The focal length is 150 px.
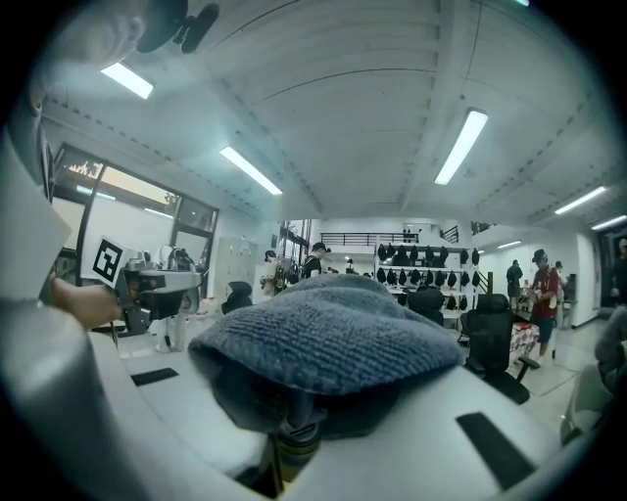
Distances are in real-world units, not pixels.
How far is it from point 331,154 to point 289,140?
0.63 metres

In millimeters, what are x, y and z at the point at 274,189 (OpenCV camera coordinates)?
(-638, -1076, 2277)

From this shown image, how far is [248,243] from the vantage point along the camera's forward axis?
345.2cm

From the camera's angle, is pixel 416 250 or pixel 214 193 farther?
pixel 214 193

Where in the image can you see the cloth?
(328, 338)

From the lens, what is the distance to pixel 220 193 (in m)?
3.04

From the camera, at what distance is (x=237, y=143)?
5.525 ft

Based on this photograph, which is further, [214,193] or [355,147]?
[214,193]

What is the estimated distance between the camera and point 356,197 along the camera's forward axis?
3058 mm

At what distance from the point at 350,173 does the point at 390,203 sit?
1391 millimetres

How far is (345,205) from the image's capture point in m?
3.51

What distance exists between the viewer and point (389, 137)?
1.44 m

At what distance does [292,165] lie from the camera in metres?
2.24

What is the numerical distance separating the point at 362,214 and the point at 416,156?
1.97 m

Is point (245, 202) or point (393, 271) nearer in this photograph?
point (393, 271)

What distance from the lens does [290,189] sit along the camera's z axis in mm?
2883

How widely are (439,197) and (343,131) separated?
2435mm

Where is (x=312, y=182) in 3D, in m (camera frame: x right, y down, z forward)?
(-0.028, -1.397, 2.692)
